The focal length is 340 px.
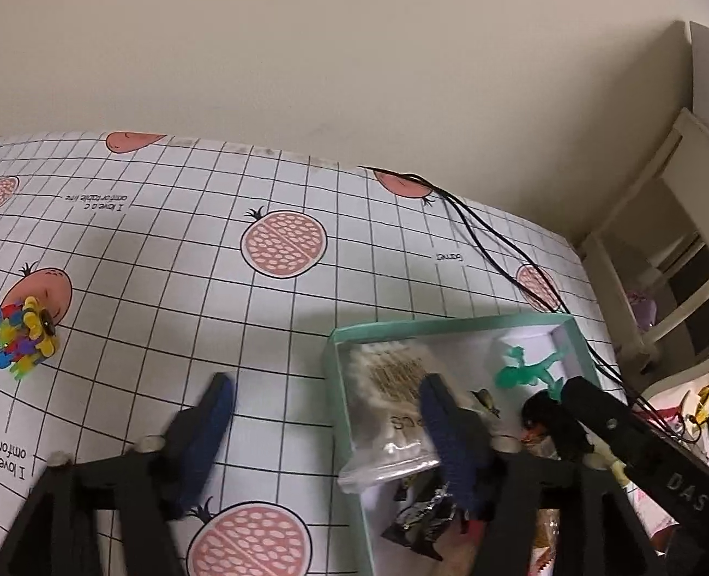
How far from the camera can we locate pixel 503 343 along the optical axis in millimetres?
252

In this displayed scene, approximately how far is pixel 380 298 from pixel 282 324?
75 millimetres

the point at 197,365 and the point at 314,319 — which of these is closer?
the point at 197,365

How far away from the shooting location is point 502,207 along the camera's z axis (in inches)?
17.23

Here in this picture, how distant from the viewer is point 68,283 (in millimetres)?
172

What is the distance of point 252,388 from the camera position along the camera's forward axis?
0.181m

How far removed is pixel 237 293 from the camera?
0.696 feet

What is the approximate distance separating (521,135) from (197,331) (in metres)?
0.407

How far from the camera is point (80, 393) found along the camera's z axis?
0.459 ft

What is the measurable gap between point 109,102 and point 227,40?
168mm

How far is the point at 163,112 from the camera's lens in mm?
304

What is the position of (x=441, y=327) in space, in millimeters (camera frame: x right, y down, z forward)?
(58, 26, 217)

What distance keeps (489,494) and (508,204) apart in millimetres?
445

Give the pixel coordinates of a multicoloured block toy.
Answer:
(24, 338)

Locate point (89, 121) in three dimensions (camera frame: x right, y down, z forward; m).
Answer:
(-0.326, -0.215, 0.283)

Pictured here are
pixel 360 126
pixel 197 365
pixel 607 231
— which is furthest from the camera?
pixel 607 231

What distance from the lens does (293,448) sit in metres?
0.168

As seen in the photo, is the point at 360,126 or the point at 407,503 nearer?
the point at 407,503

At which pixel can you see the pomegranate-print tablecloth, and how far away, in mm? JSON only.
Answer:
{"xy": [217, 224], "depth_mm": 241}
